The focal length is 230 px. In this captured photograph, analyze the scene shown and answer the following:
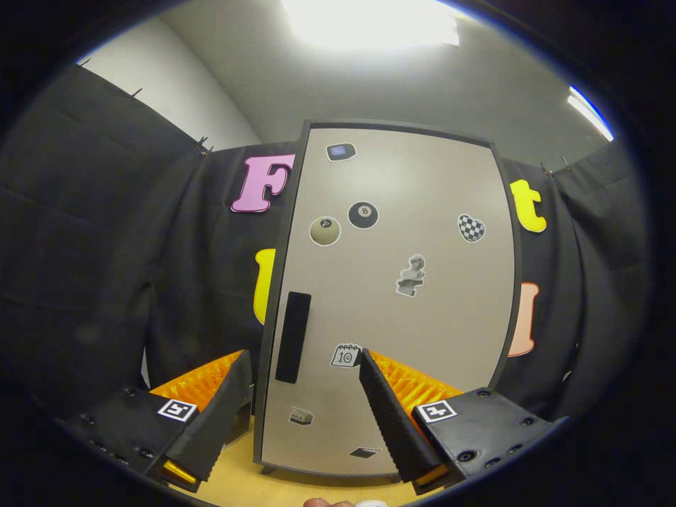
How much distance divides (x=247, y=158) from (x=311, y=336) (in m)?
1.07

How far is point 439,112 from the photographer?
1770mm

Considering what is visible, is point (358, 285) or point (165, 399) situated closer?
point (165, 399)

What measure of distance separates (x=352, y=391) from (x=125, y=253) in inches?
43.69

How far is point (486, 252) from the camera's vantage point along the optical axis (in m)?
0.29

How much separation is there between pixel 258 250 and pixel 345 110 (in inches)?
86.91

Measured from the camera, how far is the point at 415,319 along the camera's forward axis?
288 millimetres

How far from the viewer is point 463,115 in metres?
1.68

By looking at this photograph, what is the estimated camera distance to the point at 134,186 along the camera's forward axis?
74.9cm

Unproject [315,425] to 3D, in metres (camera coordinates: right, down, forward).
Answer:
(-0.026, 0.312, 0.266)

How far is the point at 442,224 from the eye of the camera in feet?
1.02

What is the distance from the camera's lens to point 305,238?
0.33 m

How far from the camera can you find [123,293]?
682 mm

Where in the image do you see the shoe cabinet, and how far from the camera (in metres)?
[398,296], 0.298 metres

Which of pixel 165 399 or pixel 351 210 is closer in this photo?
pixel 165 399

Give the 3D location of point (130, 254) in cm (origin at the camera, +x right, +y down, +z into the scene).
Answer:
(-94.4, -0.8, 74.3)

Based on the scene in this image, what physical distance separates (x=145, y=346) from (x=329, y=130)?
125.6 centimetres

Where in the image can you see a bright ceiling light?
[370,21]

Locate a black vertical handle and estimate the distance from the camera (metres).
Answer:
(293, 337), 0.282 metres

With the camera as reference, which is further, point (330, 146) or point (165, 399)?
point (330, 146)
